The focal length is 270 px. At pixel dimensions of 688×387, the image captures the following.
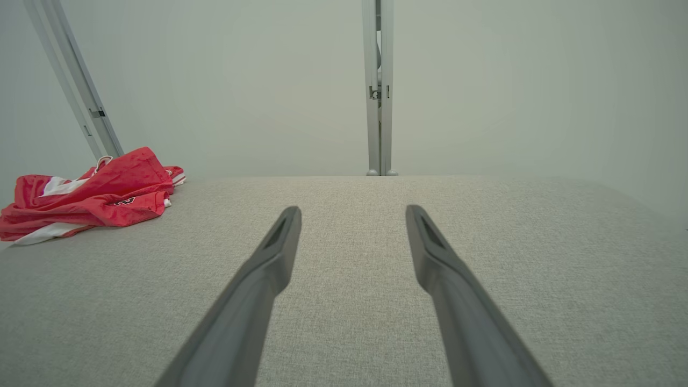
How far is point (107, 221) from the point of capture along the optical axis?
1.325ft

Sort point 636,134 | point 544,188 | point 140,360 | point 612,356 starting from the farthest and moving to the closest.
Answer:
point 636,134
point 544,188
point 140,360
point 612,356

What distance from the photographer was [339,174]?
0.91 m

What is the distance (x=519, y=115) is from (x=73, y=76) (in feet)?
4.72

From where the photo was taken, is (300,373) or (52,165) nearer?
(300,373)

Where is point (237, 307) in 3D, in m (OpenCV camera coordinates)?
(-0.027, 0.028, 0.066)

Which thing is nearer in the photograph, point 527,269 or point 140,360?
point 140,360

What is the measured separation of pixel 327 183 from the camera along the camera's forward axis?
1.649ft

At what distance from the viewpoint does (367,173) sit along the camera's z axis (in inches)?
35.41

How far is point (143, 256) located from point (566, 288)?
488 millimetres

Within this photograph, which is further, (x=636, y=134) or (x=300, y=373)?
(x=636, y=134)

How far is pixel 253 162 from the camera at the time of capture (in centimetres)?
95.5

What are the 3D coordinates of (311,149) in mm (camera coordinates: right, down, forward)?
(-109, -149, 894)

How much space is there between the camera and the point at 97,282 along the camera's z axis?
31.1 centimetres

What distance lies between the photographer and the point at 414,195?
16.99 inches

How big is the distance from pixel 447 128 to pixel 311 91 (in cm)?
42.2

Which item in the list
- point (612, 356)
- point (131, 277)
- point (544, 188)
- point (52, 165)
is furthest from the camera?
point (52, 165)

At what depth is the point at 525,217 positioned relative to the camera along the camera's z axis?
359mm

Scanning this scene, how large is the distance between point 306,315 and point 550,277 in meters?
0.25

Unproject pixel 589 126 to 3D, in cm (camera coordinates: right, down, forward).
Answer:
(66.5, -18.4, 69.7)

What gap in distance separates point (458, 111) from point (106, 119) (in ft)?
4.08

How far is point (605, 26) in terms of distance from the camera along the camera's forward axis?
0.59 m

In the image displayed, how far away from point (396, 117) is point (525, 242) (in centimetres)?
56.2
